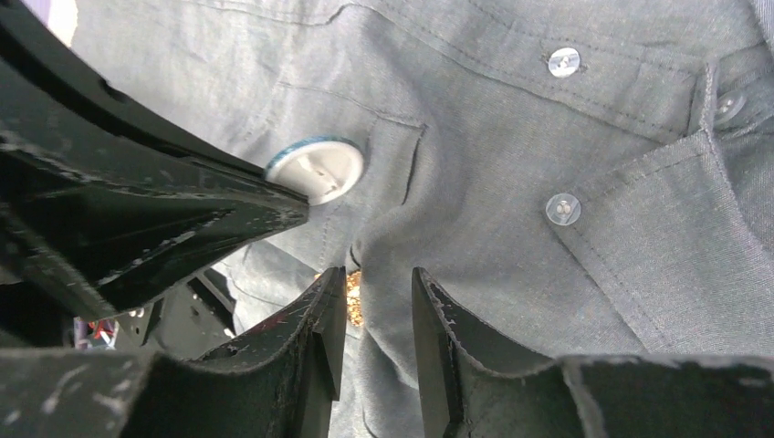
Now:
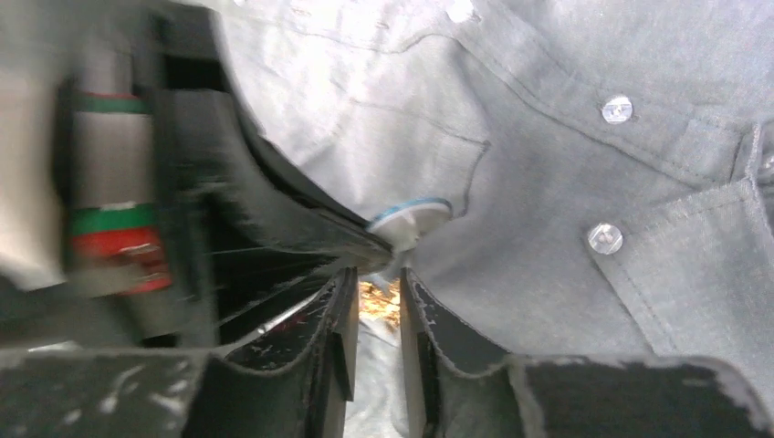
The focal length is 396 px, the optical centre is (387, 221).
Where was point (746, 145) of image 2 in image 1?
[700, 90]
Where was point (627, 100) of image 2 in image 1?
[573, 50]
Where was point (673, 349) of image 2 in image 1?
[642, 316]
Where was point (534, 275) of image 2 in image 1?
[494, 254]
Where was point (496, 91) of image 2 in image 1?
[430, 61]
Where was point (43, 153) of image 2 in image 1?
out of view
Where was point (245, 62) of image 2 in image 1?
[166, 51]
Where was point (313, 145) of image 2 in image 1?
[248, 136]
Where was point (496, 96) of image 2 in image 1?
[432, 61]
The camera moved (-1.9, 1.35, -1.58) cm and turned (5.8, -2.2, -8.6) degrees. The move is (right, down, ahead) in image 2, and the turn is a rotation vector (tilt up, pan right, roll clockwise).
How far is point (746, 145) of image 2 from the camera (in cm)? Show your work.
In image 1: (700, 90)
Lens distortion: small
With the camera's turn undone = (700, 90) rotated by (-5.8, 2.2, 8.6) degrees = (732, 179)
Parallax in y = 179 - 145 = 34 px
Pixels from centre = 179 - 221 = -42 px
Depth = (focal length * move down - pixels from centre * move ahead) / parallax = (396 * 1.35 - (-42) * (-1.58)) / 34 = (534.6 - 66.36) / 34 = 468.24 / 34 = 13.8 cm
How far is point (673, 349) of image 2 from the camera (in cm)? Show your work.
In image 1: (642, 316)
Lens distortion: small
With the camera's turn undone = (642, 316) rotated by (-5.8, 2.2, 8.6) degrees = (652, 404)
Parallax in y = 404 - 349 = 55 px
Pixels from centre = 404 - 221 = 183 px
Depth = (focal length * move down - pixels from centre * move ahead) / parallax = (396 * 1.35 - 183 * (-1.58)) / 55 = (534.6 - (-289.14)) / 55 = 823.74 / 55 = 15.0 cm
